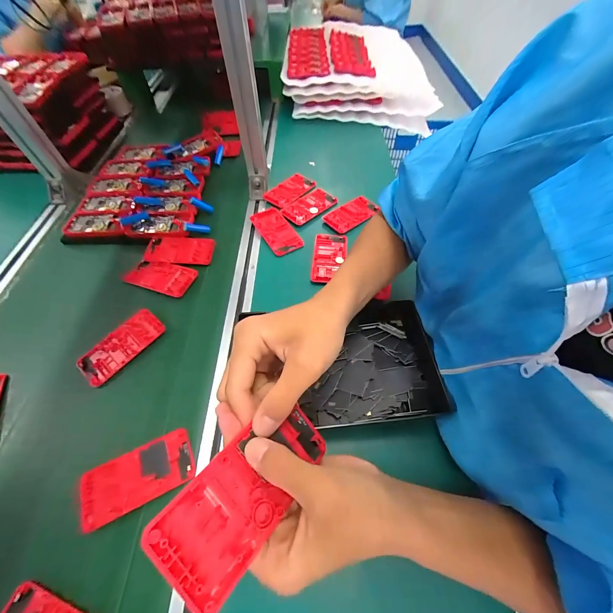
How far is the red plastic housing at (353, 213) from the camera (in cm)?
57.4
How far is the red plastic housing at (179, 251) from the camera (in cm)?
52.2
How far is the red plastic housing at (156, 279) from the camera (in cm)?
49.2
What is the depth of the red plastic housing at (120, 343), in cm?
42.2
